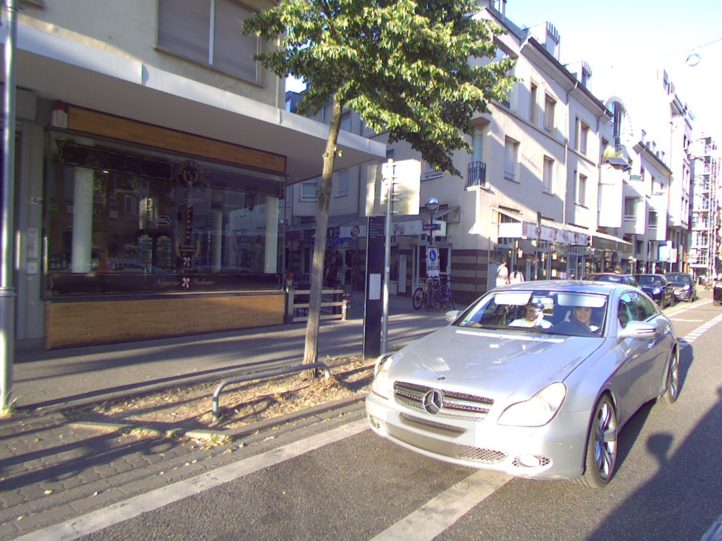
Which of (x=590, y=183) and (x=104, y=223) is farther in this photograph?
(x=590, y=183)

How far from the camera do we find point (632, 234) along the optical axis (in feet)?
111

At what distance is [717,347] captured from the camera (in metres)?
9.11

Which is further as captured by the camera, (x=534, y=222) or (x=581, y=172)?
(x=581, y=172)

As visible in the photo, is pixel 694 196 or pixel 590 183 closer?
pixel 590 183

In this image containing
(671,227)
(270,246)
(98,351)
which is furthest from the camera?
(671,227)

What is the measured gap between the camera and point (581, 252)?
26280mm

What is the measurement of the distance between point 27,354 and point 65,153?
2.93m

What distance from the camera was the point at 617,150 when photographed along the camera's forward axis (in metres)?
28.3

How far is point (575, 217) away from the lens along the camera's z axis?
2470cm

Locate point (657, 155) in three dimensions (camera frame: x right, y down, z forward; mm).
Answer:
(23654, -8863, 37774)

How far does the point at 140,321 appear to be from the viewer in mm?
8275

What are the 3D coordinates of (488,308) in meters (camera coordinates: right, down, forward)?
(1.46, 0.42, 5.44)

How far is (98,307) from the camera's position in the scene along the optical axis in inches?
305

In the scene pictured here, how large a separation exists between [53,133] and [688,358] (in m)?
11.0

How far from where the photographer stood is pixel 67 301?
7.39 metres

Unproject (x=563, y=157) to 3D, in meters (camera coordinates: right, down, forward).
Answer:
(9.91, -5.35, 23.20)

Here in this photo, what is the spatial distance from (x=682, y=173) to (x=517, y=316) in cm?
4901

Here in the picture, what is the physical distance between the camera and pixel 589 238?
22.5 metres

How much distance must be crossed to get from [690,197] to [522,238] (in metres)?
38.6

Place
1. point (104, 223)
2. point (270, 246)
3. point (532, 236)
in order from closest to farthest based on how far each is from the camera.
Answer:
1. point (270, 246)
2. point (104, 223)
3. point (532, 236)

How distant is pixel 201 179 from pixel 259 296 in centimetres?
258

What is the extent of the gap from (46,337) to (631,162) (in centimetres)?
3043
